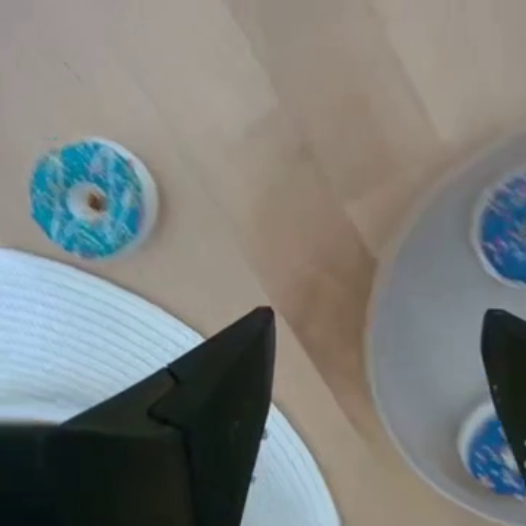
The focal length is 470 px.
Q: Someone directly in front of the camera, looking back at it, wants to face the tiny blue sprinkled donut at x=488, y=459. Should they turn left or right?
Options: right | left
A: left
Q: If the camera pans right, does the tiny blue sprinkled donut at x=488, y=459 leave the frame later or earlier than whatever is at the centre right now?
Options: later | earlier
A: later
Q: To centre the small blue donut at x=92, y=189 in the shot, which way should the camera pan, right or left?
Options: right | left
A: left
